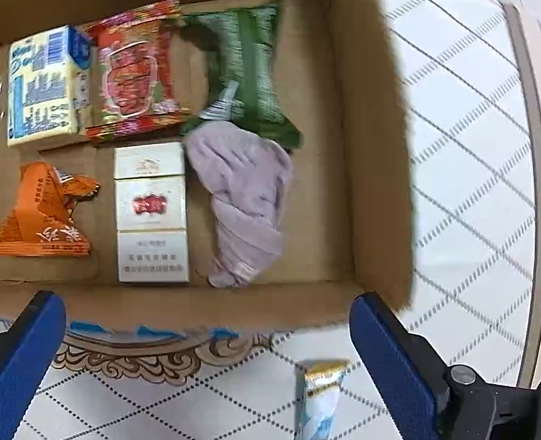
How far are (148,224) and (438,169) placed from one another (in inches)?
9.34

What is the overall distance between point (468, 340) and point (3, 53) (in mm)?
518

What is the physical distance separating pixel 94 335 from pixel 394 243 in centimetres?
25.0

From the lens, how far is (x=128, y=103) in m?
0.256

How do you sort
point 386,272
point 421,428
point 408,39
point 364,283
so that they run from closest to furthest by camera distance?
point 421,428 → point 386,272 → point 364,283 → point 408,39

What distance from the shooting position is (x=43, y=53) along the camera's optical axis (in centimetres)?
22.8

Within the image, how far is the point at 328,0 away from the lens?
265 millimetres

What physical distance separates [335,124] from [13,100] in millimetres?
254

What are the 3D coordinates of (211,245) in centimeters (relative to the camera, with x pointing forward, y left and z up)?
(27.6, 4.4, -1.9)

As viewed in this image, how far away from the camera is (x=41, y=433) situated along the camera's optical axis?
11.26 inches

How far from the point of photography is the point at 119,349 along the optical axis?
0.286 metres

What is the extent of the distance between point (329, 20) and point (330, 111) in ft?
0.260

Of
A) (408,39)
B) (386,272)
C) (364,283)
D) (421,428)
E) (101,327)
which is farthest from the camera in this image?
(408,39)

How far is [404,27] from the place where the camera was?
0.944 ft

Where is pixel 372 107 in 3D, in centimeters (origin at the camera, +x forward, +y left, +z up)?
(21.4, -6.3, 6.6)

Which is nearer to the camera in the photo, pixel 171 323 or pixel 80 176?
pixel 171 323

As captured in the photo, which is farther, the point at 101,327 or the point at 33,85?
the point at 33,85

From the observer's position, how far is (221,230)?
240 millimetres

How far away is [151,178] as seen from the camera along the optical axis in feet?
0.877

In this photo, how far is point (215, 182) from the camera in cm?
22.2

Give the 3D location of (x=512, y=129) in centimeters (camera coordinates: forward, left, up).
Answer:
(29.1, -23.2, 7.7)

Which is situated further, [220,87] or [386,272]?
[220,87]

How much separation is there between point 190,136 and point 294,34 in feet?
0.424
